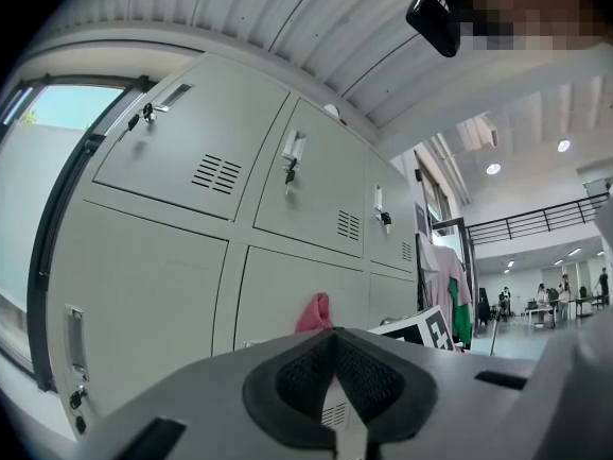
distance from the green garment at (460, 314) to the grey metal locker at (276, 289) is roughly 129cm
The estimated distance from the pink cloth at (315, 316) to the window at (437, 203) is 498cm.
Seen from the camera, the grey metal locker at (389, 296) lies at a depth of 44cm.
